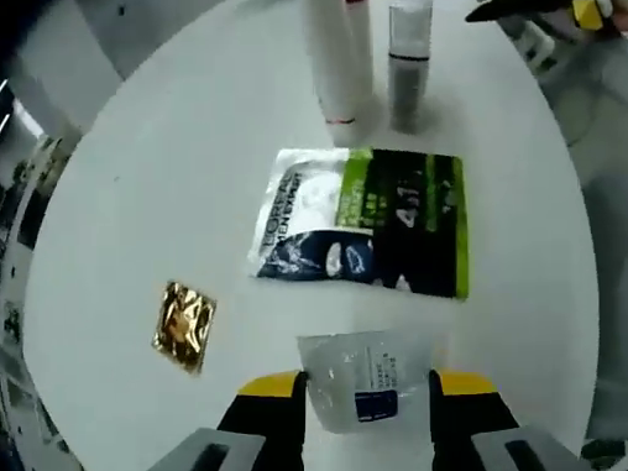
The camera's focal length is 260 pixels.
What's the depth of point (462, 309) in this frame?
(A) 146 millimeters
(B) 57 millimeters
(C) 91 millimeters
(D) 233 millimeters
A
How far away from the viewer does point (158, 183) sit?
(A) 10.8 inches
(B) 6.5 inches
A
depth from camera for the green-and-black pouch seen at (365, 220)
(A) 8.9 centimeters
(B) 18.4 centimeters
B
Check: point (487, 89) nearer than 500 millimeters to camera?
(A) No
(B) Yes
B
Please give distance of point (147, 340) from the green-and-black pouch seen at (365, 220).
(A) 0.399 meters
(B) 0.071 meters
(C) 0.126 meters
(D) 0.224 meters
D
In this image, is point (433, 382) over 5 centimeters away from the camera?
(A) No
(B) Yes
B
